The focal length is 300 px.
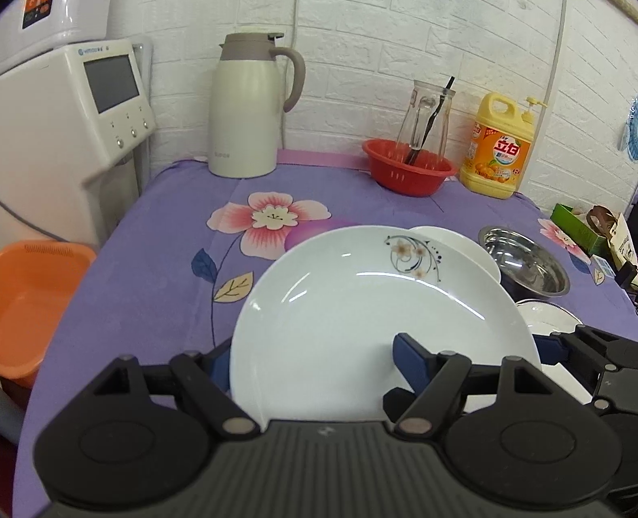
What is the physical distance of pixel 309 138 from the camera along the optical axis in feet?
1.989

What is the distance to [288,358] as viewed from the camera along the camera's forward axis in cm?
13.9

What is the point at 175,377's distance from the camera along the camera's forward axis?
0.266 feet

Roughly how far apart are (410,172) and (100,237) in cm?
56.1

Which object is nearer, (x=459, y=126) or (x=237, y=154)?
(x=237, y=154)

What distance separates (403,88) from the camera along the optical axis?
1.814ft

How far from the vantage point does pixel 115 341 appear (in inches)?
8.30

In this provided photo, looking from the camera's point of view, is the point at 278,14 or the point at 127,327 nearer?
the point at 127,327

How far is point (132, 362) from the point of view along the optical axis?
0.082 metres

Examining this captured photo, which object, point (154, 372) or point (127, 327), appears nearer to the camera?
point (154, 372)

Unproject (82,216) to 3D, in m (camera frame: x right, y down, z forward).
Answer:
(-0.403, -0.074, 0.392)

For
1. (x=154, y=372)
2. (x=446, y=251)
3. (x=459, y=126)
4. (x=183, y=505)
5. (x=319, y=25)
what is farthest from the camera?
(x=459, y=126)

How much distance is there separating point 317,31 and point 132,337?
589mm

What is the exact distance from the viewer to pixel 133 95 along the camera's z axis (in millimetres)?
422

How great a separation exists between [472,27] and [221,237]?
2.219 ft

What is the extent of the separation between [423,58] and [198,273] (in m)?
0.600

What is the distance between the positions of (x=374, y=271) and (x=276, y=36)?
437mm

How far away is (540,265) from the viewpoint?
336 millimetres

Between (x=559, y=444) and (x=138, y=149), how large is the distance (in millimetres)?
734

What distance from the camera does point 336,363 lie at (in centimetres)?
14.6

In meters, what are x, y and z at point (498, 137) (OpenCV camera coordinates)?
(0.378, -0.262, 0.521)

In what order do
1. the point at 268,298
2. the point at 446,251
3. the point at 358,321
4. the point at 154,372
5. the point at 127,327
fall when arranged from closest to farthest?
the point at 154,372, the point at 268,298, the point at 358,321, the point at 446,251, the point at 127,327

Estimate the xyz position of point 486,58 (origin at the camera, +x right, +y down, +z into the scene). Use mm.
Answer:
(380, -467, 502)
